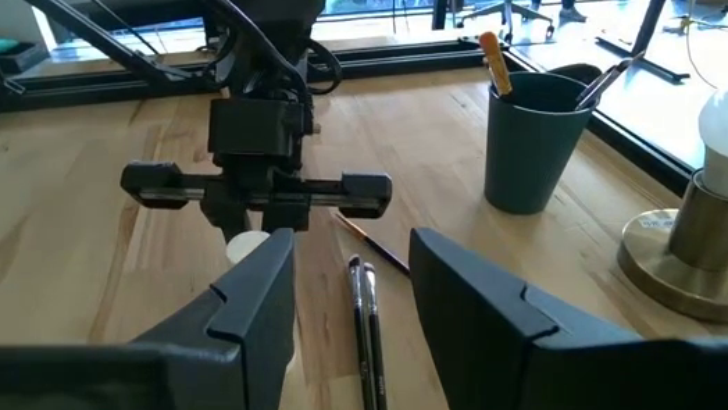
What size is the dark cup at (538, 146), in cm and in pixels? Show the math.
Real size: about 11.9 cm
Endpoints: (536, 211), (542, 74)
Apparent size = sqrt((542 - 536)^2 + (211 - 74)^2) = 137 px
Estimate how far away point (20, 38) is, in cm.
318.8
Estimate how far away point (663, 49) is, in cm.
297.8
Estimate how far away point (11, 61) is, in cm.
289.3
